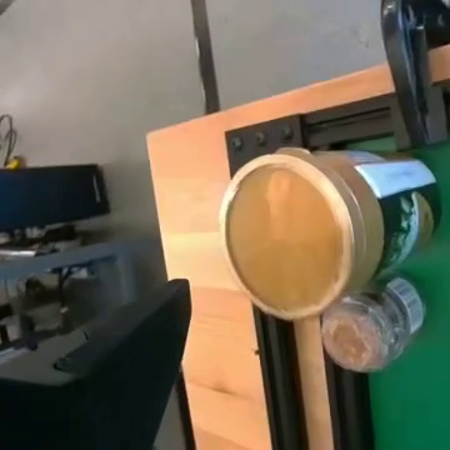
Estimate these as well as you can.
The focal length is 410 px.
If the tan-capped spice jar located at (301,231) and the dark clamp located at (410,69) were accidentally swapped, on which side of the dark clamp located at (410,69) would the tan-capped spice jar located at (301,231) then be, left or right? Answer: right
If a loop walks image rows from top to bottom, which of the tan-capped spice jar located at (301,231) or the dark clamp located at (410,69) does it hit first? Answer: the dark clamp
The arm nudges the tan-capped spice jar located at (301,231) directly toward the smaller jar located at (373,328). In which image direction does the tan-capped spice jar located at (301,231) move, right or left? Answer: right
